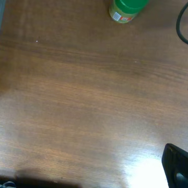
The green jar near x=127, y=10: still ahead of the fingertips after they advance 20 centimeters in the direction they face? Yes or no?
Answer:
Yes.
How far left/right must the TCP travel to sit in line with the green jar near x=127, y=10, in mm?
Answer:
right: 95
